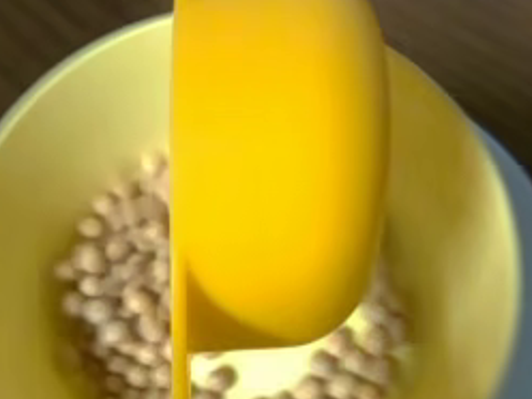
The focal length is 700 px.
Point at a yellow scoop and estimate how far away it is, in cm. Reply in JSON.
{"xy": [282, 76], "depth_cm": 9.5}
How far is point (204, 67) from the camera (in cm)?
9.4
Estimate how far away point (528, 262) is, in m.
0.174
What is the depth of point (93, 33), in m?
0.265
